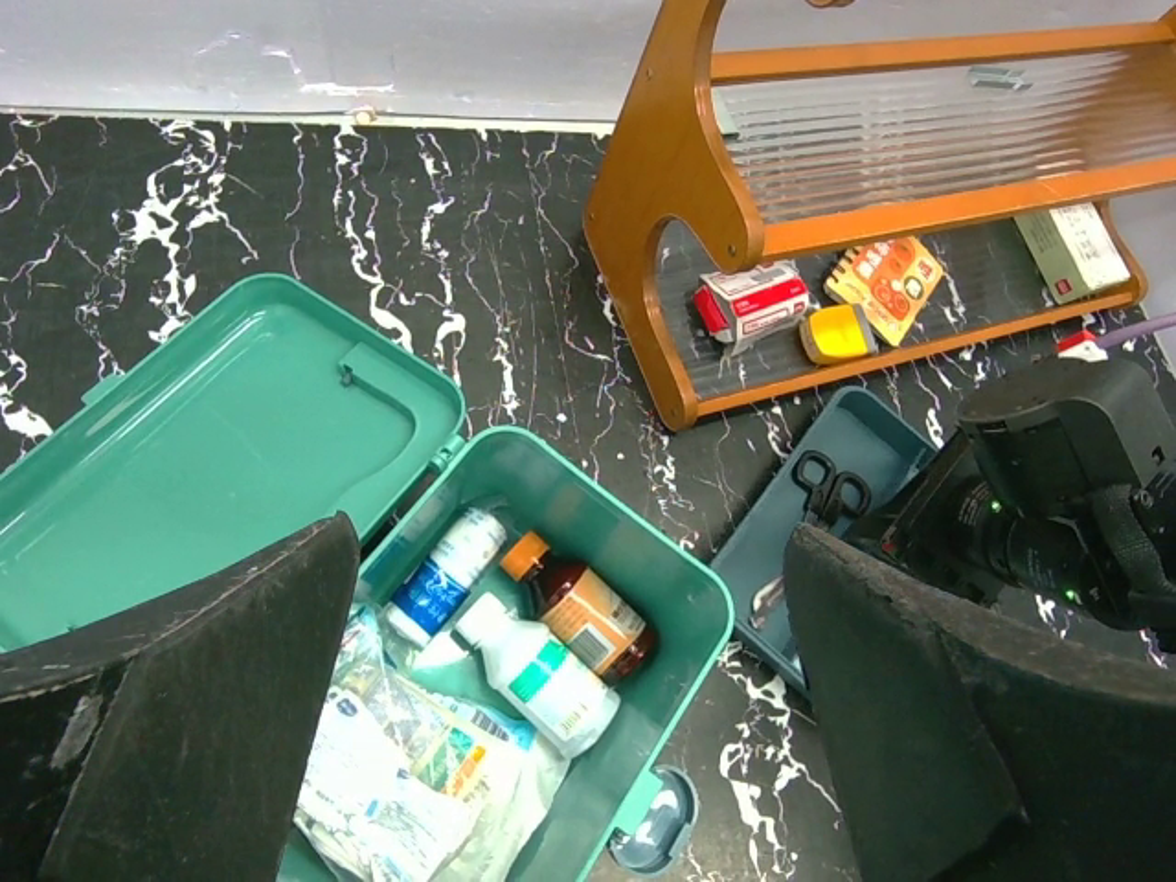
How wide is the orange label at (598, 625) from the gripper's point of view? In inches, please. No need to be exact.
2 in

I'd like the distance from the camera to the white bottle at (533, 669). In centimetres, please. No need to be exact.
39 cm

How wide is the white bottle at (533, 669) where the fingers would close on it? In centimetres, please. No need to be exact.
4 cm

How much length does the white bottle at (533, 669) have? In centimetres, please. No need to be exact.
10 cm

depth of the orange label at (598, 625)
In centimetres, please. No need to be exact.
41 cm

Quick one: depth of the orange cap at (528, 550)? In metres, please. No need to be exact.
0.42 m

